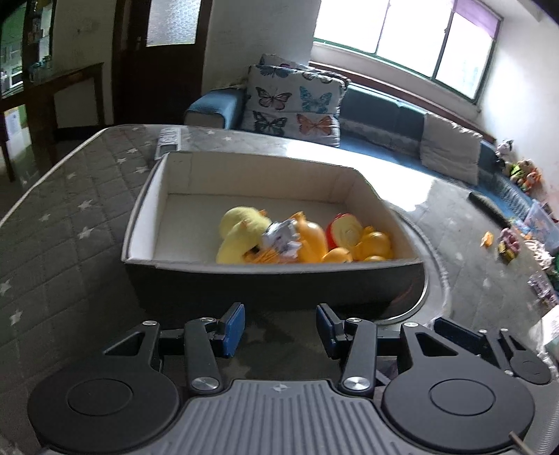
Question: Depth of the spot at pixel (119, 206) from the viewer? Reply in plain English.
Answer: The camera depth at the spot at pixel (119, 206) is 31.7 cm.

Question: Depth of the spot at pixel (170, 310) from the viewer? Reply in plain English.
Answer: The camera depth at the spot at pixel (170, 310) is 22.1 cm.

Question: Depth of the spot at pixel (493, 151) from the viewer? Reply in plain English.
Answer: The camera depth at the spot at pixel (493, 151) is 167.3 cm.

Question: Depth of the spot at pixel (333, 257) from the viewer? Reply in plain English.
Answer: The camera depth at the spot at pixel (333, 257) is 24.9 cm.

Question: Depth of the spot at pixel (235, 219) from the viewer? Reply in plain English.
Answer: The camera depth at the spot at pixel (235, 219) is 26.0 cm.

